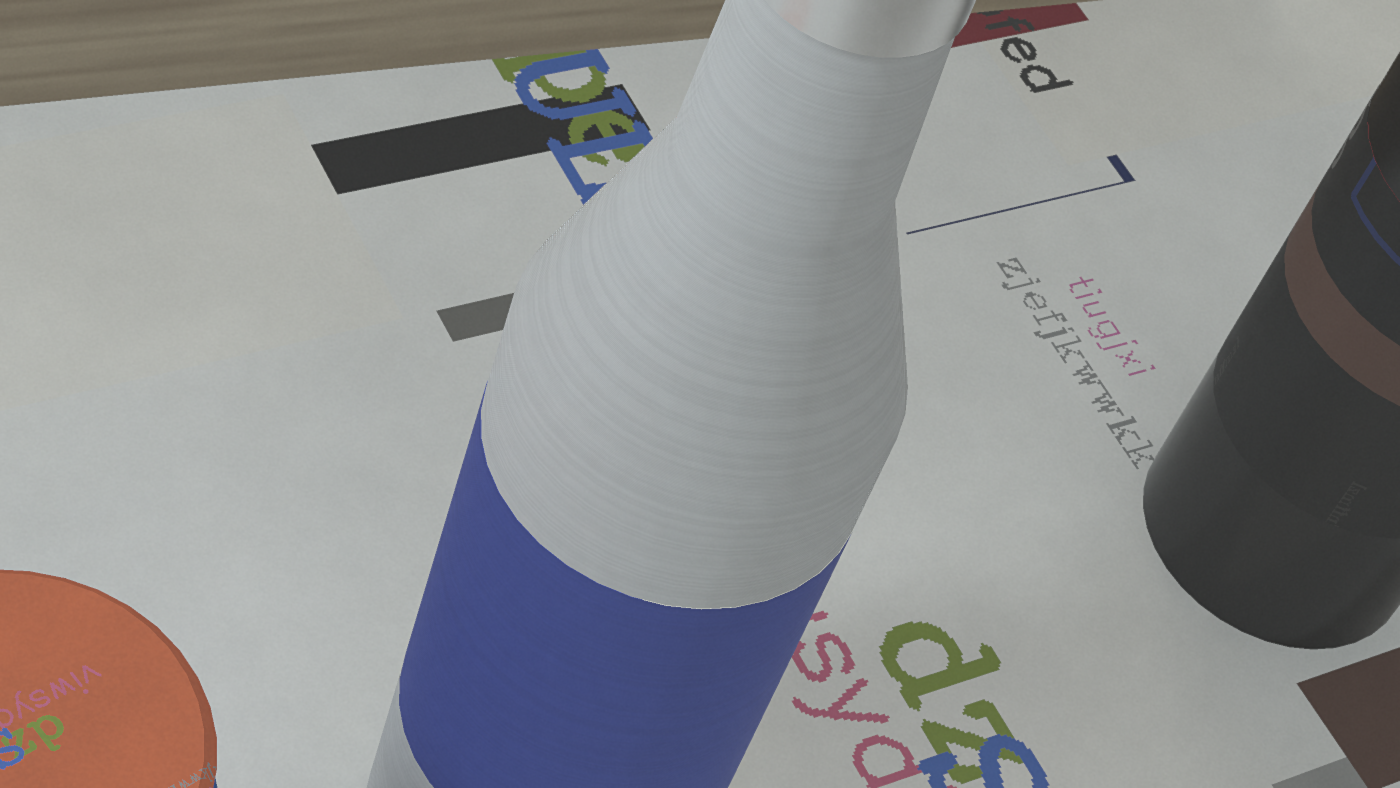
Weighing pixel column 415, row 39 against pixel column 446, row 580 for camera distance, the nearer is pixel column 446, row 580.
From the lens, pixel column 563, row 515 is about 40.9 centimetres away.
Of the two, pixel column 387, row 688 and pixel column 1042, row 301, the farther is pixel column 1042, row 301.
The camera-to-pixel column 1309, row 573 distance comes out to 57.3 centimetres.
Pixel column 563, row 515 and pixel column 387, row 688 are 13.4 centimetres apart.
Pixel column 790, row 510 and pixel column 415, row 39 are 25.7 centimetres apart.
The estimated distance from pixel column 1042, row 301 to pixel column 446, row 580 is 22.7 centimetres.
